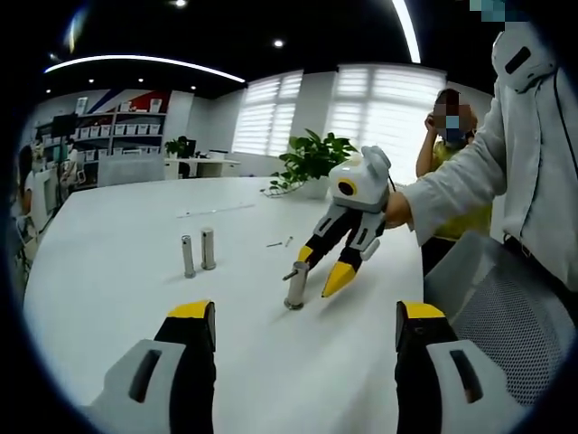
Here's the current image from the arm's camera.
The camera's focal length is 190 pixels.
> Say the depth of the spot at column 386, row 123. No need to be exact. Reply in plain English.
It's roughly 7 feet from the lens.
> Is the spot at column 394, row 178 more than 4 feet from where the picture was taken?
yes
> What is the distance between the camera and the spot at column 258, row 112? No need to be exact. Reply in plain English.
11 feet from the camera.
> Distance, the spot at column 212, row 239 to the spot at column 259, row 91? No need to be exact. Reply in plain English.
The distance is about 14 feet.
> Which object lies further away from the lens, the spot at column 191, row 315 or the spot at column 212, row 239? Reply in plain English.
That's the spot at column 212, row 239.
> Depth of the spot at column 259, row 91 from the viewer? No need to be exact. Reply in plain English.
Looks like 11 feet.
